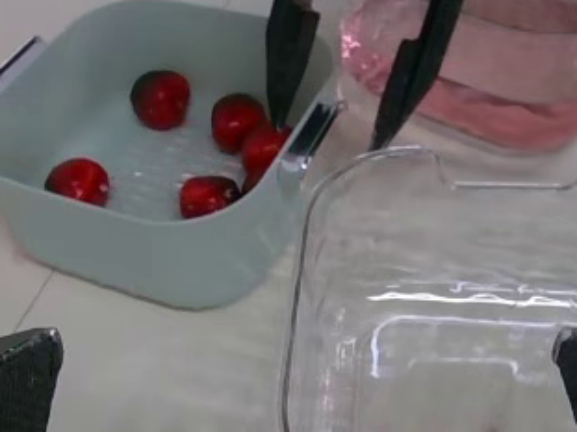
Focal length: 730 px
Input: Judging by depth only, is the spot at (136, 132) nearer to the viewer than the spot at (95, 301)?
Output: no
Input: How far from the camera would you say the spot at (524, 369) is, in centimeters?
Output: 29.3
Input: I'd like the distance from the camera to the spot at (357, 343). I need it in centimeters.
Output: 30.4
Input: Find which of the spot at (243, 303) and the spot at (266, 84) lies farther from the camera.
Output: spot at (266, 84)
